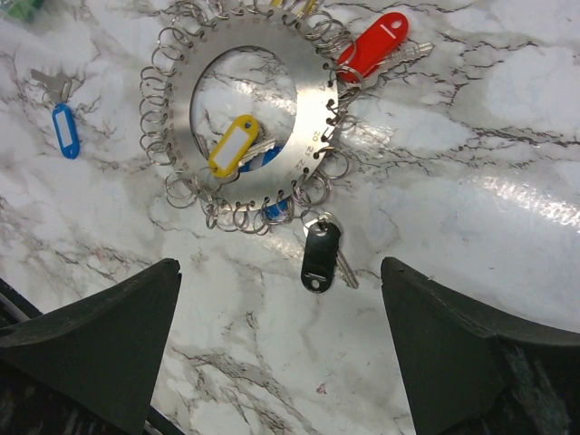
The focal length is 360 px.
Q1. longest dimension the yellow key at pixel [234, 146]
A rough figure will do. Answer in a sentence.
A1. The span of the yellow key at pixel [234, 146] along its longest direction is 2 inches.

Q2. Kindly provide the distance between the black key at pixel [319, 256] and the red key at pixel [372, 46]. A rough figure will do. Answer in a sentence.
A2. Between the black key at pixel [319, 256] and the red key at pixel [372, 46], the distance is 5 inches.

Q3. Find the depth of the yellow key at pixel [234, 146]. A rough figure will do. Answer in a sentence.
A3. The z-distance from the camera to the yellow key at pixel [234, 146] is 10 inches.

